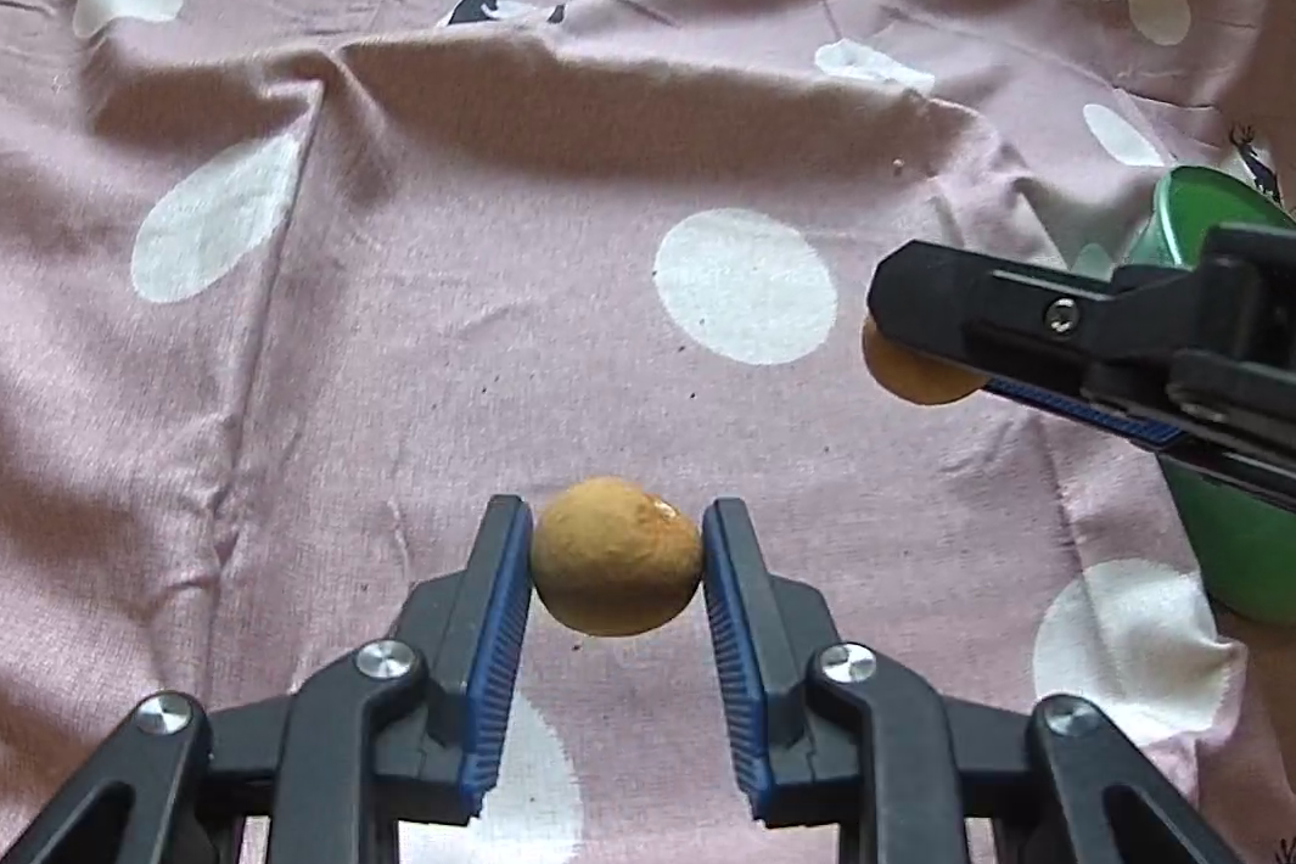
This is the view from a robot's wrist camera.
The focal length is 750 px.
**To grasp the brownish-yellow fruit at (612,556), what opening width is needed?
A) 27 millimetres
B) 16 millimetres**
A)

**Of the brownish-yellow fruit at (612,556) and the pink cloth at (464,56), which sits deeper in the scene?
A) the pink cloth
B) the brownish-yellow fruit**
A)

